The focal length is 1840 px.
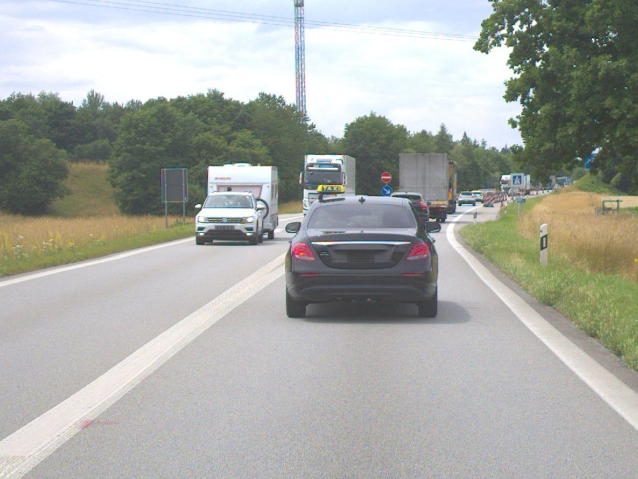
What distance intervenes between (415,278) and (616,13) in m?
19.1

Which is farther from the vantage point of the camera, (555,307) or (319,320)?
(555,307)

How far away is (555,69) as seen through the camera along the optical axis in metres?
40.7

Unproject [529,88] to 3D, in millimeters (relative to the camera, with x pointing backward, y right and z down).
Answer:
(-44026, 5046, -3594)

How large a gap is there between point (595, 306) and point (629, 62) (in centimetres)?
1656

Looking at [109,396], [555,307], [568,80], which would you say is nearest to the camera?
[109,396]

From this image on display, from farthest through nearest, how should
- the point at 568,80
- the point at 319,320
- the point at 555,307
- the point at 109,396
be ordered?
the point at 568,80 > the point at 555,307 > the point at 319,320 > the point at 109,396

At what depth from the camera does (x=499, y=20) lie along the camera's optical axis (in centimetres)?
4017

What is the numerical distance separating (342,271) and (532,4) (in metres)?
20.8

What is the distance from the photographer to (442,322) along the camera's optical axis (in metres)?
21.4

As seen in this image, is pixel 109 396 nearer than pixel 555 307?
Yes

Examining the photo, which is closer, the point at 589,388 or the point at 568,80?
the point at 589,388

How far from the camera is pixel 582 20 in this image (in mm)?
39115

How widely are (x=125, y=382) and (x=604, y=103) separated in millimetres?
24961

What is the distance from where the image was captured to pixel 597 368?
16.1m

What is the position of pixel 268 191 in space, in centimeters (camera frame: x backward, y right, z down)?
(-5764, -158, -150)

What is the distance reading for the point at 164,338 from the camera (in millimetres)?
19157

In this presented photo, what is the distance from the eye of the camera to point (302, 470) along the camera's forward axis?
10039mm

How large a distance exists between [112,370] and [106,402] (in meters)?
2.41

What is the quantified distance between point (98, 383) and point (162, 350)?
10.3ft

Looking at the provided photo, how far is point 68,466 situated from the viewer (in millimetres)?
10196

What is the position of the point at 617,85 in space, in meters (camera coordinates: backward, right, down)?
(-38.06, 6.19, -3.17)

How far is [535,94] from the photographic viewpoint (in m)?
44.5
